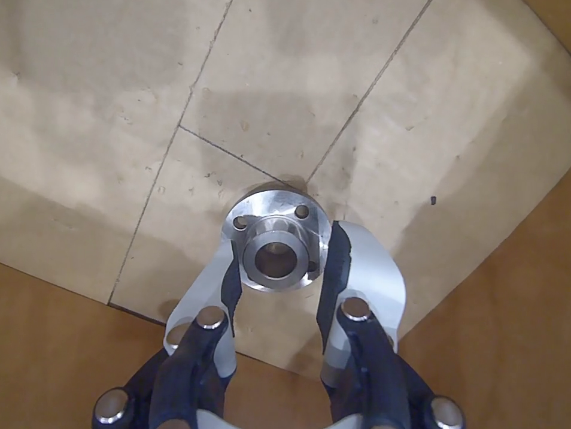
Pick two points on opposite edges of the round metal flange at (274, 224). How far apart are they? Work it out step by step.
Physical span: about 4.9 cm
Edges: (259, 189), (301, 287)
Span in the image = sqrt((301 - 259)^2 + (287 - 189)^2) = 107 px
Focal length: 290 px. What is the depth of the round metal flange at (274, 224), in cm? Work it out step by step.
Depth = focal length * physical span / span in the image = 290 * 4.9 / 107 = 13.3 cm
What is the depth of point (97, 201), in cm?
13.1
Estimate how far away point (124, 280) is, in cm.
15.3
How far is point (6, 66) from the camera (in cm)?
10.2
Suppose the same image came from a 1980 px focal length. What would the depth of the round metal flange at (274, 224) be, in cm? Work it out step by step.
Depth = focal length * physical span / span in the image = 1980 * 4.9 / 107 = 90.7 cm
